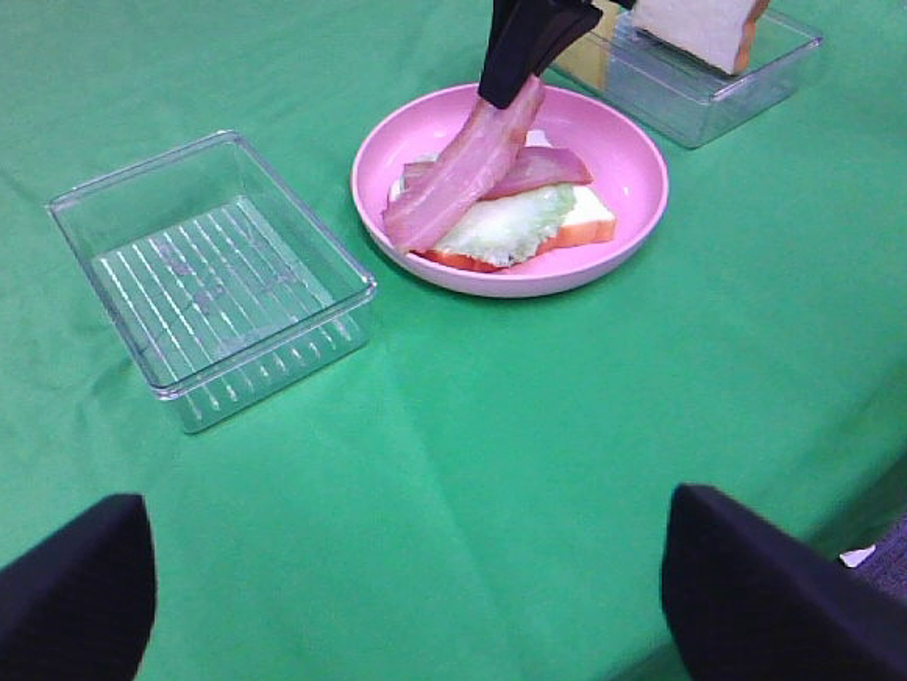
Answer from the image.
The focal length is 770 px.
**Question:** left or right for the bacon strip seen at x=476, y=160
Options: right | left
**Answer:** right

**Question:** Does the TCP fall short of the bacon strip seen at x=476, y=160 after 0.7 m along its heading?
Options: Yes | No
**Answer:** No

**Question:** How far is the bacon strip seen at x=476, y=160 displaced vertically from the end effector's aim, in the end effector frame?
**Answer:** 0.008 m up

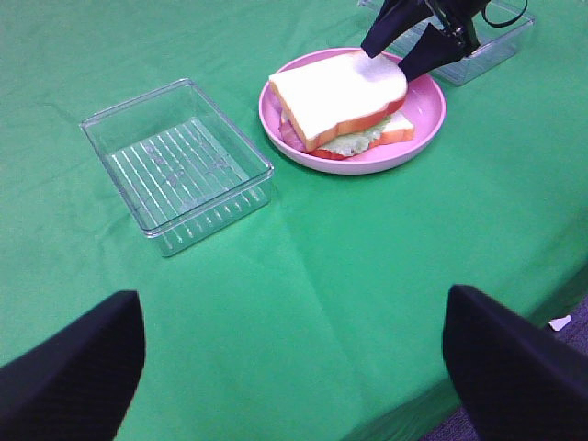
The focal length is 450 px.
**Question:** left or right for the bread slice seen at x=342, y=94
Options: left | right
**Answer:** right

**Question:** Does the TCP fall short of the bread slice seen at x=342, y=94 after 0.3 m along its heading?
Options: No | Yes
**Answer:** Yes

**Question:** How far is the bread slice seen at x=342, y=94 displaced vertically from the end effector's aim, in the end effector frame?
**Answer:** 0.006 m up

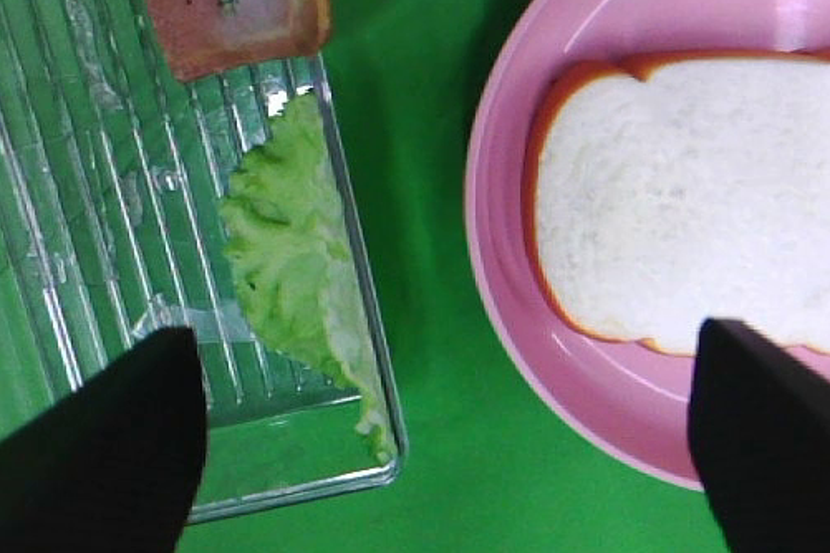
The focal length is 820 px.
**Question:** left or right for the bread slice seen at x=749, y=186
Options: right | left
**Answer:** right

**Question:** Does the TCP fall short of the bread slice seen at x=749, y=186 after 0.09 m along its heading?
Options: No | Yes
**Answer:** Yes

